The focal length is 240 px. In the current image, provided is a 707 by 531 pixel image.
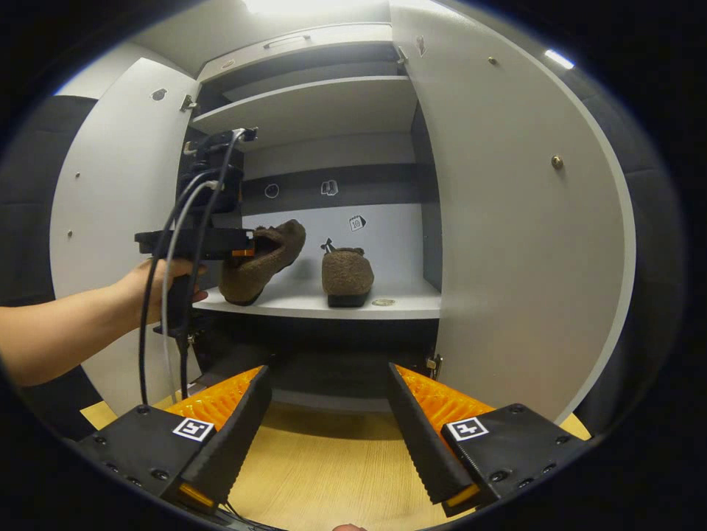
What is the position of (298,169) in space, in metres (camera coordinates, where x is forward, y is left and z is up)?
(0.620, 0.153, 0.319)

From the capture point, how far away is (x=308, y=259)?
0.66 meters

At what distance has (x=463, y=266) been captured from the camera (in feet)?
0.82

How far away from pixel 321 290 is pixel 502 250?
36.1 cm

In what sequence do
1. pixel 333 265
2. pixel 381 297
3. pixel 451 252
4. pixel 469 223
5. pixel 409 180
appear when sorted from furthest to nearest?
1. pixel 409 180
2. pixel 381 297
3. pixel 333 265
4. pixel 451 252
5. pixel 469 223

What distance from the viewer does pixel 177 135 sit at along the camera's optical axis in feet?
1.05

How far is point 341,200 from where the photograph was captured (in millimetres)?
621

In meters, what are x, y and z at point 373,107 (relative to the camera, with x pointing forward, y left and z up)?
(0.430, -0.059, 0.417)

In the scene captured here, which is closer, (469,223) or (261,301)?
(469,223)

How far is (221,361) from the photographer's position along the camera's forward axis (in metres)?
0.46

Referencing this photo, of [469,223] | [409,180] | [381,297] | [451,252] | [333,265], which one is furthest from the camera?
[409,180]

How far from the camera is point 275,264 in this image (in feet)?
1.25

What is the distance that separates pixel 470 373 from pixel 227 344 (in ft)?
1.91

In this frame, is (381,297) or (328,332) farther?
(328,332)

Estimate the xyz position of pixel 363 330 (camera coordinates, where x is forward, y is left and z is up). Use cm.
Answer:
(60.9, -2.9, -19.5)

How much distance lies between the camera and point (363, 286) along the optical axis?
35.9 centimetres

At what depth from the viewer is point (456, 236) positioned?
0.27 metres

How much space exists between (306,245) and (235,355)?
0.39 meters

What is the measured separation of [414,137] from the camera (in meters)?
0.50

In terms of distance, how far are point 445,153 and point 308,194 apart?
451mm

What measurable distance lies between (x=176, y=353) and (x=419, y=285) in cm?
56.0

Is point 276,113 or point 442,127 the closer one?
point 442,127

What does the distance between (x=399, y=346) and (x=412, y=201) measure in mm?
426
